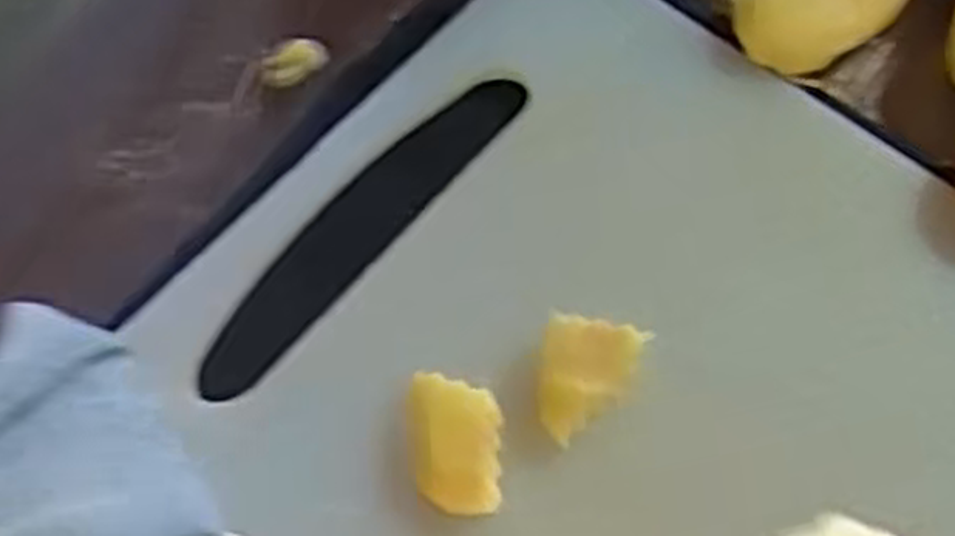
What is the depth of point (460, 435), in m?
0.352
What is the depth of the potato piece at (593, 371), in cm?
36.7
